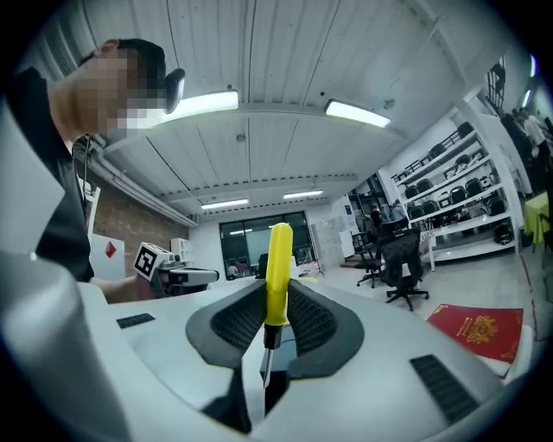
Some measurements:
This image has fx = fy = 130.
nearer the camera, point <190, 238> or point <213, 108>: Point <213, 108>.
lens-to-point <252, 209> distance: 5.19 m.
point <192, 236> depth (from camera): 4.39 m.
